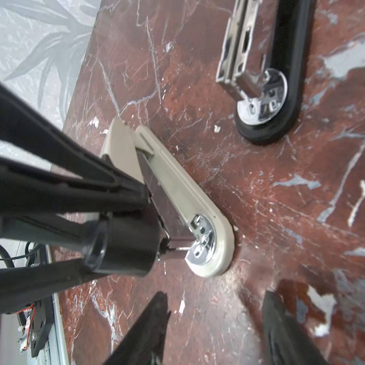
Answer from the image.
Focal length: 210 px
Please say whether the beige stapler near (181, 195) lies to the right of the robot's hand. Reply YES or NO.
NO

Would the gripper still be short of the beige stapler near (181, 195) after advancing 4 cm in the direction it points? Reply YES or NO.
YES

